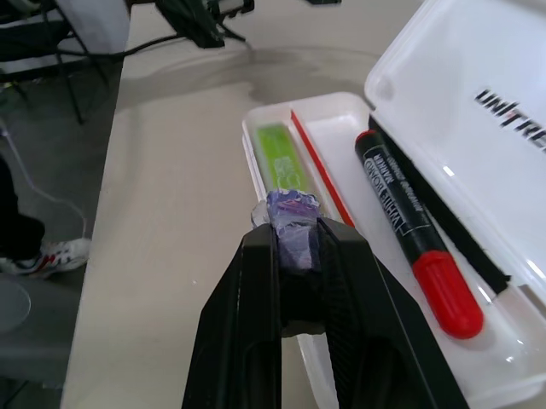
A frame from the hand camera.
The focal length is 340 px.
Work out how far the surface at (134, 319) is from the camera's viewpoint. Measure in m.
Answer: about 0.169 m
How much distance separates the camera from the surface at (336, 278) in m?
Answer: about 0.072 m
Order the surface at (301, 183) and the surface at (506, 392) by distance to the camera: which is closest?
Answer: the surface at (506, 392)
please estimate depth for the surface at (68, 263)
Measure in m.
Answer: about 1.089 m
For this photo, is the surface at (528, 82) or the surface at (281, 205) closer to the camera?
Answer: the surface at (281, 205)
How far are the surface at (281, 205) and the surface at (506, 392) from each other in m?
Answer: about 0.119 m
